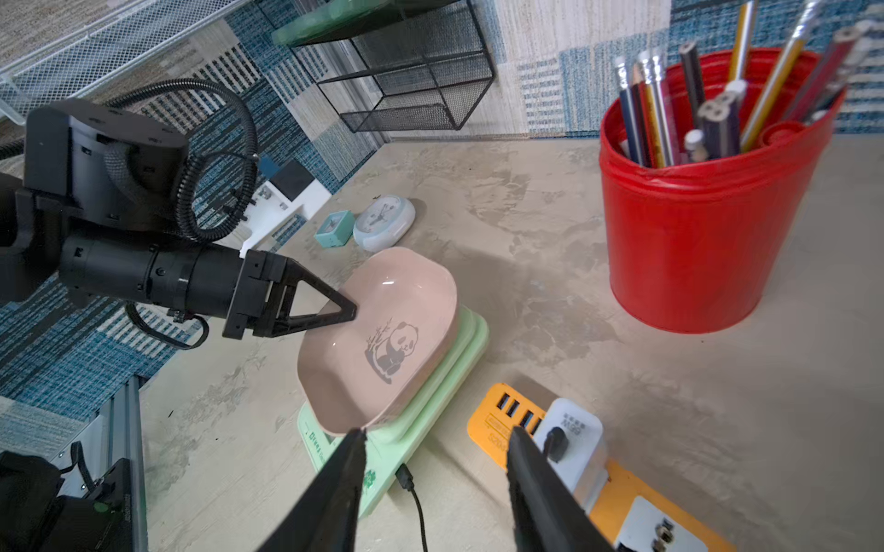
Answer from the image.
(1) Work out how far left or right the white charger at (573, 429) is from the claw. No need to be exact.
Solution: Right by 3 inches.
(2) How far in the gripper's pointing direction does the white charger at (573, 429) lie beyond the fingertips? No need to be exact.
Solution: Approx. 2 inches.
